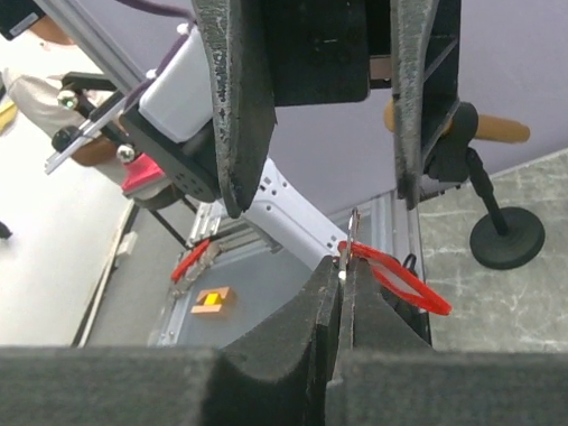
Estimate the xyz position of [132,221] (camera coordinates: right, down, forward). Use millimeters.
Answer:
(-970, 54, 3382)

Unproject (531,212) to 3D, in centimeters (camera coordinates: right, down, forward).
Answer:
(37.7, -0.1, 69.3)

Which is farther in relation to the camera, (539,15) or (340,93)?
(539,15)

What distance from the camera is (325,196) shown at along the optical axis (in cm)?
93.6

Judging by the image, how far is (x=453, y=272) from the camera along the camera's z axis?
707mm

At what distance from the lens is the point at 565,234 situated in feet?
2.09

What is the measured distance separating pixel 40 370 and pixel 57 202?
3202 millimetres

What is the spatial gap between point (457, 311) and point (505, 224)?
14.4 cm

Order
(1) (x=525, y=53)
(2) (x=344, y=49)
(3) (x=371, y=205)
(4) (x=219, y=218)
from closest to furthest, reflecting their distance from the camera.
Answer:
(2) (x=344, y=49), (1) (x=525, y=53), (3) (x=371, y=205), (4) (x=219, y=218)

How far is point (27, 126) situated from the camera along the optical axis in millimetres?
3018

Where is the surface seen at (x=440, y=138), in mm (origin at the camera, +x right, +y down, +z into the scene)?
(186, -88, 554)

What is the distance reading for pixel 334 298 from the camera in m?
0.11

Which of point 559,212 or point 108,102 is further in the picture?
point 108,102

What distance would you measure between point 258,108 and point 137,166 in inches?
56.93

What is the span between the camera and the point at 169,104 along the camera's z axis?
0.45 meters

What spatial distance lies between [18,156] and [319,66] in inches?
120.93

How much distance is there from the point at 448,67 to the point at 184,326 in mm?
897

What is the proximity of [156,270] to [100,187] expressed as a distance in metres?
0.82

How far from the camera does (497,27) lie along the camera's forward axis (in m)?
0.65

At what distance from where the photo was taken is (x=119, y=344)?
2506mm

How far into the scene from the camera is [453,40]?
0.556 ft

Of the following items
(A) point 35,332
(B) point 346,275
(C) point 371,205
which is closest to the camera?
(B) point 346,275

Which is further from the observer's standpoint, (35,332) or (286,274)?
(35,332)
